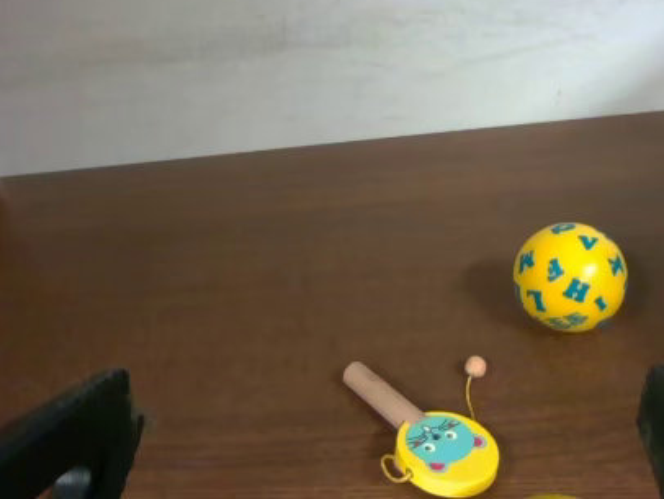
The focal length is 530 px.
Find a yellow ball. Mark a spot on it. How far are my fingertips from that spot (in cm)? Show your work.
Where the fingertips would meet: pixel (390, 393), depth ≈ 9.5 cm
Yellow ball: pixel (568, 270), depth ≈ 31.4 cm
Ahead = object depth - fingertip depth = 31.4 - 9.5 = 21.9 cm
Right of the fingertips ≈ 10.3 cm
Down from the fingertips ≈ 0.5 cm
Distance = √(ahead² + right² + down²) = √(21.9² + 10.3² + 0.5²) = 24.2 cm
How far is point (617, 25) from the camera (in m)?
0.580
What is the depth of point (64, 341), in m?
0.392
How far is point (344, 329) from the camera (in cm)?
36.7
